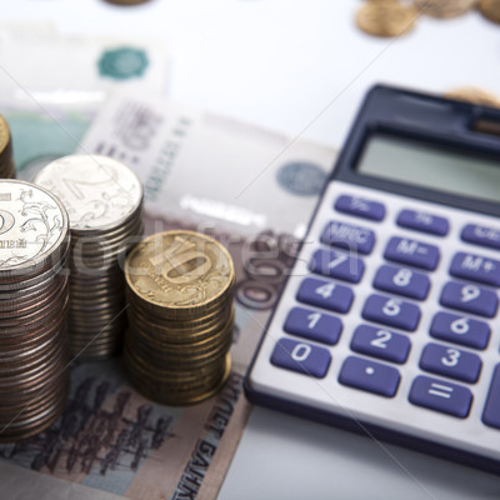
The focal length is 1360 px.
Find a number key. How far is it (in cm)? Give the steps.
Location: (301, 358)
Opposite edges: (273, 350), (329, 365)
Span in pixels = sqrt((329 - 273)^2 + (365 - 350)^2) = 58 px
True span: about 1.2 cm
Distance from the camera = focal length * true span / span in pixels = 1360 * 1.2 / 58 = 28.1 cm
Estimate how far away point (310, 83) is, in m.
0.36
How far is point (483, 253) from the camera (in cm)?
28.9
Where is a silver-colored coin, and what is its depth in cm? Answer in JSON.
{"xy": [0, 226], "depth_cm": 24.6}
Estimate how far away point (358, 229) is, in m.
0.29
